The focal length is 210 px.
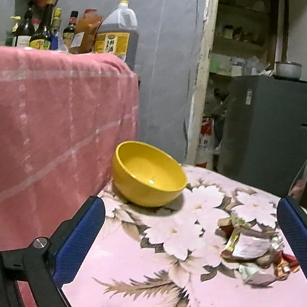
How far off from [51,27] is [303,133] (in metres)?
1.438

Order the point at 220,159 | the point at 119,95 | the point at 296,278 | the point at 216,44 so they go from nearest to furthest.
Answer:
1. the point at 296,278
2. the point at 119,95
3. the point at 220,159
4. the point at 216,44

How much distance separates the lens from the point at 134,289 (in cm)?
19.8

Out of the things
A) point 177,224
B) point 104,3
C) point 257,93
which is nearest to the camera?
point 177,224

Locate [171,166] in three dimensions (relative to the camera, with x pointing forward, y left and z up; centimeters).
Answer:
(42.0, -3.7, -2.5)

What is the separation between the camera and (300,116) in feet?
3.428

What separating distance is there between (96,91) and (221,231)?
1.070 feet

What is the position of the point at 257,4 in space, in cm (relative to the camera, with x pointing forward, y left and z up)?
(153.4, -99.4, 151.8)

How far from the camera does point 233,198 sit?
399 millimetres

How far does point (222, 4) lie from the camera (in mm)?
1608

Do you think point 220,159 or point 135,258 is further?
point 220,159

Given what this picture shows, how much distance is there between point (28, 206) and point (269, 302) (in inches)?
11.99

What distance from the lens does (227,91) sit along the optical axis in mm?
1568

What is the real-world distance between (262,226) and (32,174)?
0.378 meters

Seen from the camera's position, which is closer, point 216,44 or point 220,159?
point 220,159

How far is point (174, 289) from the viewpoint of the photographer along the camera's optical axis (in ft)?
0.670

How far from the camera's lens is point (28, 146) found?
0.189 meters

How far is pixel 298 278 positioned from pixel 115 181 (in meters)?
0.332

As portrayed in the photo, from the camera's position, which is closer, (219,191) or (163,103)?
(219,191)

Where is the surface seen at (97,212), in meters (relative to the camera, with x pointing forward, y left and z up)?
(0.105, 0.030, -0.031)

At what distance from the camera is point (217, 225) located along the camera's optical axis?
0.316 meters

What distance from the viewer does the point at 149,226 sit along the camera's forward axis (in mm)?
307

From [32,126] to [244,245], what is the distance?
31.0cm
